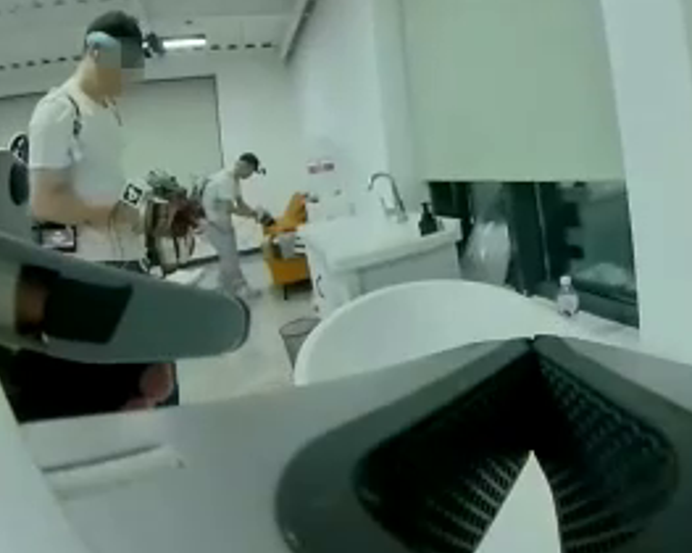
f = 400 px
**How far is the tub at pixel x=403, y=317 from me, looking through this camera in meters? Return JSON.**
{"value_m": 1.36}

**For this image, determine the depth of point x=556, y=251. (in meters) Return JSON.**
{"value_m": 1.57}

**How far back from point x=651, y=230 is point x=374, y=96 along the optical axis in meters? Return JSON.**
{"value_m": 1.47}

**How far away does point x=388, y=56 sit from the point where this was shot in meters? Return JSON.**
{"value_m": 2.04}

